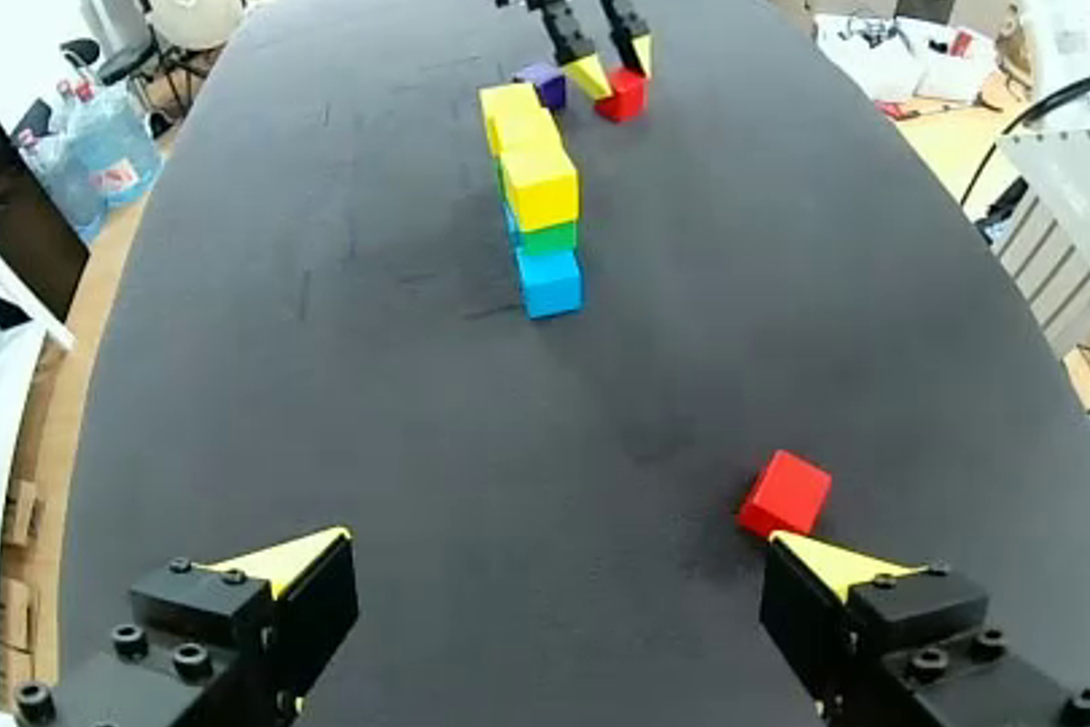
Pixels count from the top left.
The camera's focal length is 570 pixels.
The breadth of the yellow cube at (539,173) is about 3.4 cm.
The z-distance from the camera to the purple cube at (558,79) is 41.9 cm.
